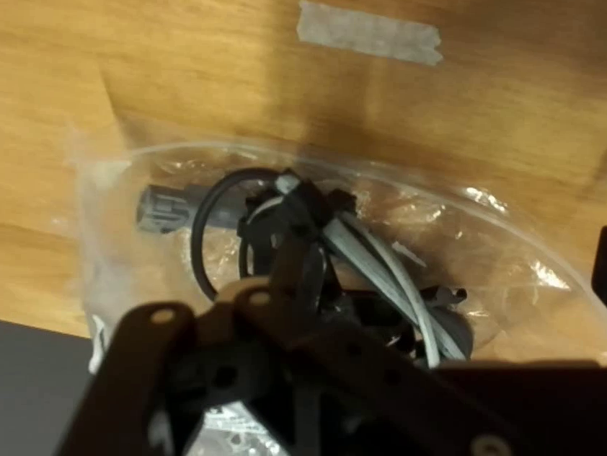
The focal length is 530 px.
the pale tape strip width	1.2 cm
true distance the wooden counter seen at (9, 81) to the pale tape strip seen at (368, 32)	13.0 cm
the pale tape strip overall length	3.9 cm
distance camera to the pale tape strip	14.5 cm
